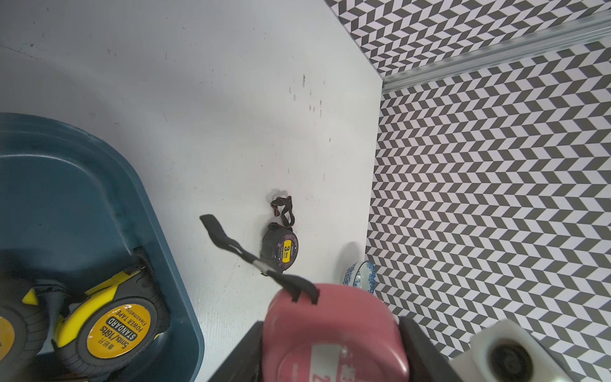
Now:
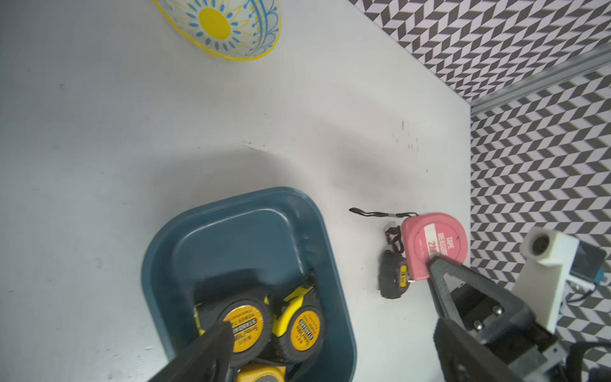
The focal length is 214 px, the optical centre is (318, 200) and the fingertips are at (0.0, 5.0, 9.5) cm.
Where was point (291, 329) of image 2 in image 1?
[89, 333]
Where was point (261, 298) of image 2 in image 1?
[14, 297]
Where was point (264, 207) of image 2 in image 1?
[37, 152]
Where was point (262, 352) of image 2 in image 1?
[33, 371]
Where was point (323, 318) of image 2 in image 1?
[159, 308]
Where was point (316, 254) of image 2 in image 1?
[144, 230]
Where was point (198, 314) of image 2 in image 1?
out of view
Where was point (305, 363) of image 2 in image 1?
[128, 368]
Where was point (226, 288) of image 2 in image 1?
out of view
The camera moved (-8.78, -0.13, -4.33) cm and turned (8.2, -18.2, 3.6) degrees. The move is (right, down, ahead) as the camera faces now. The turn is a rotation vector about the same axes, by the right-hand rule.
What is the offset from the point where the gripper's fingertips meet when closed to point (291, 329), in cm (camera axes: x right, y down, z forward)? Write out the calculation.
Same point in image 1: (89, 333)
Lens distortion: small
Without the rotation = (89, 333) rotated by (-8.2, 18.2, -3.6) degrees = (195, 352)
Parallax in x = 195 − 291 = -96 px
Pixels from centre = 195 − 318 = -123 px
Depth = (focal length × move right − pixels from centre × move ahead) / parallax = (214 × (-8.78) − (-123) × (-4.33)) / (-96) = (-1878.92 − 532.59) / (-96) = -2411.51 / (-96) = 25.1 cm
Right of the camera ≈ -3.1 cm
Down from the camera ≈ 14.1 cm
From the fingertips = (right, down, depth) − fingertips = (-3.1, 14.1, 25.1) − (0.0, 5.0, 9.5) = (-3.1, 9.1, 15.6) cm
Between the fingers? no
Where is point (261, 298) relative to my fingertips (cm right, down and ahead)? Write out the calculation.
Same point in image 1: (14, 297)
Lens distortion: small
Without the rotation = (14, 297) rotated by (-8.2, 18.2, -3.6) degrees = (152, 314)
Parallax in x = 152 − 261 = -109 px
Pixels from centre = 152 − 318 = -166 px
Depth = (focal length × move right − pixels from centre × move ahead) / parallax = (214 × (-8.78) − (-166) × (-4.33)) / (-109) = (-1878.92 − 718.78) / (-109) = -2597.7 / (-109) = 23.8 cm
Right of the camera ≈ -6.4 cm
Down from the camera ≈ 10.2 cm
From the fingertips = (right, down, depth) − fingertips = (-6.4, 10.2, 23.8) − (0.0, 5.0, 9.5) = (-6.4, 5.2, 14.3) cm
Between the fingers? no
